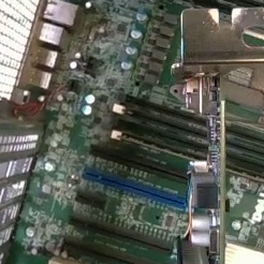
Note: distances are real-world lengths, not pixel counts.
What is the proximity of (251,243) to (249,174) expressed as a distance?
5.9cm

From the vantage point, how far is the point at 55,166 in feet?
1.19

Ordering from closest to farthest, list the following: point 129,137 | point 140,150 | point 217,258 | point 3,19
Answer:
point 217,258
point 3,19
point 129,137
point 140,150

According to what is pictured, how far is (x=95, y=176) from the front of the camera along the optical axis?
0.35m

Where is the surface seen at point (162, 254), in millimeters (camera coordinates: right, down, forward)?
(26, 103, 349)

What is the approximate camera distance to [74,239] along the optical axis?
35.8 cm

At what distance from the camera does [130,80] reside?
13.94 inches

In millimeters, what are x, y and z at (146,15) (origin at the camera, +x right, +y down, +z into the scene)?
(12, -94, 345)

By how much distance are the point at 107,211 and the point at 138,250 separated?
0.04 meters

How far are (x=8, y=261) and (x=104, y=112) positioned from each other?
0.15 meters

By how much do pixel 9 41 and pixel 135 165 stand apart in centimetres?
13.3

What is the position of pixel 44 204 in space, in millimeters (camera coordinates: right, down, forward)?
(-73, 62, 363)

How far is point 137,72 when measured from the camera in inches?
13.90

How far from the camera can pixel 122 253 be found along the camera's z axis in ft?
1.16

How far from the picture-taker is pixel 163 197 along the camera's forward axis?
0.34m

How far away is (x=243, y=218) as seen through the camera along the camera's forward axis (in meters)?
0.34

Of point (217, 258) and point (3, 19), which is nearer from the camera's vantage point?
point (217, 258)

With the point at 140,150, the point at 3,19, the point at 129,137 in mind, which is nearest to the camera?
the point at 3,19

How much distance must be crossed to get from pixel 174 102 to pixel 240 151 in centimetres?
6.8

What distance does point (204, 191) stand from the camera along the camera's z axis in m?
0.14

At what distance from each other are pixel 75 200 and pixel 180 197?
8.7cm

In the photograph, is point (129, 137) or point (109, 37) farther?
point (109, 37)
